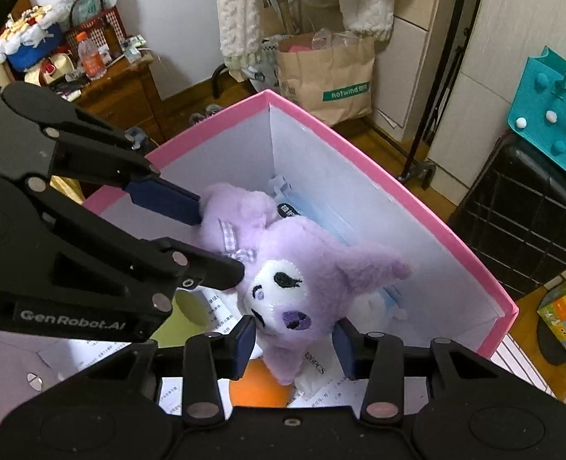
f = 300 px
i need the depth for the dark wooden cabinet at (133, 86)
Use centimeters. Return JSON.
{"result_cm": 82.7}
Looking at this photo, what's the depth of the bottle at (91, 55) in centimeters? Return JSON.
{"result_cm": 70.5}
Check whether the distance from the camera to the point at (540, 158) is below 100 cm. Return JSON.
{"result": true}
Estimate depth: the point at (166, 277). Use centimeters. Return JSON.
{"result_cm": 10.5}
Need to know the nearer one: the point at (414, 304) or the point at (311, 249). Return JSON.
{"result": "point at (311, 249)"}
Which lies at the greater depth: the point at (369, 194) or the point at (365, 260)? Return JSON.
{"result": "point at (369, 194)"}
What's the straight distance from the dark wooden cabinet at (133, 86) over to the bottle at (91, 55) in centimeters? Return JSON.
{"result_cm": 19.4}
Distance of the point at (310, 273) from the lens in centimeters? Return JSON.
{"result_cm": 13.9}
